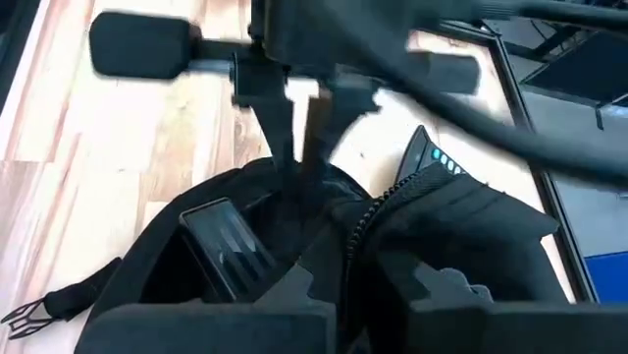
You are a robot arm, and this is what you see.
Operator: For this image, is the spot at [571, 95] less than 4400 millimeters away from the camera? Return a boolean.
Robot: True
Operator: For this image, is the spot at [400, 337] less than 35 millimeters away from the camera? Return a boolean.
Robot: False
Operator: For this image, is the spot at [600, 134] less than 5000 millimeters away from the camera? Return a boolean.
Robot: True
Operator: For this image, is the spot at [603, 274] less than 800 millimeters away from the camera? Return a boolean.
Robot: False
